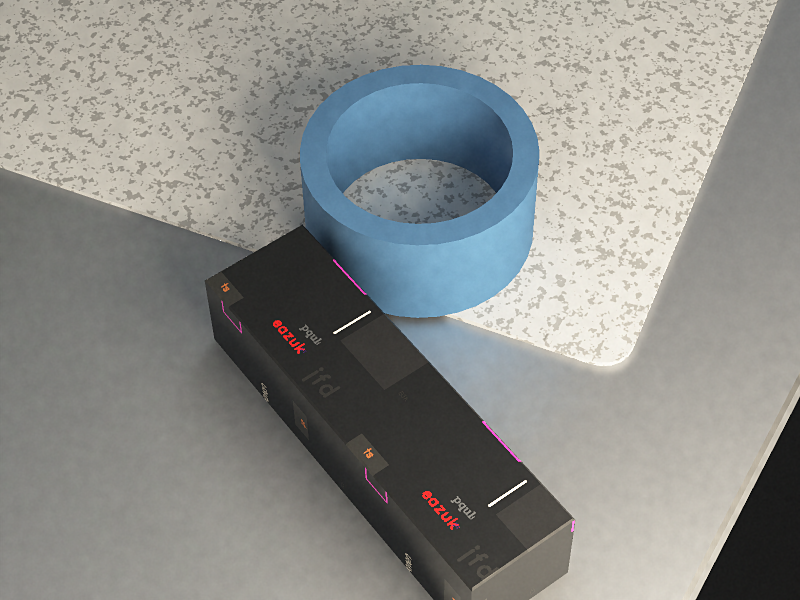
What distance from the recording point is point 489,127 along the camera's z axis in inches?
28.54

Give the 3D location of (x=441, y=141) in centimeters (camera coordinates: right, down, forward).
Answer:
(1.8, -6.9, 75.1)

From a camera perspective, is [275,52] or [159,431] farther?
[275,52]

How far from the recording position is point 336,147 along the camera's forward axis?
28.43 inches

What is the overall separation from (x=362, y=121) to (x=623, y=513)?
0.200 meters

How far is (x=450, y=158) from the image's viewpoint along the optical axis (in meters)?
0.758

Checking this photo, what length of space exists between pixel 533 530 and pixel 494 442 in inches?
1.51

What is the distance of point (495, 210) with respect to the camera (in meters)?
0.682

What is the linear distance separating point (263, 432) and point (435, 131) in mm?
157

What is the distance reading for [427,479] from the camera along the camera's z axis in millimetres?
620

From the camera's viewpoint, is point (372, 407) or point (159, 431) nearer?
point (372, 407)

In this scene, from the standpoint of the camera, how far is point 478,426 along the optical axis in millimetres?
633

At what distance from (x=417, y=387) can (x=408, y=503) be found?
5.0cm

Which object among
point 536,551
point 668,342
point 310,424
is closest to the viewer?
point 536,551

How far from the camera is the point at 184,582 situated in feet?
2.107

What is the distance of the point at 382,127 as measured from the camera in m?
0.741

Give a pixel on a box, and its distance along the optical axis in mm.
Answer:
[388,426], 633 mm

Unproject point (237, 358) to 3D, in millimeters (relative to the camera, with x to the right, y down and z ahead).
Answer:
(-65, 23, 693)
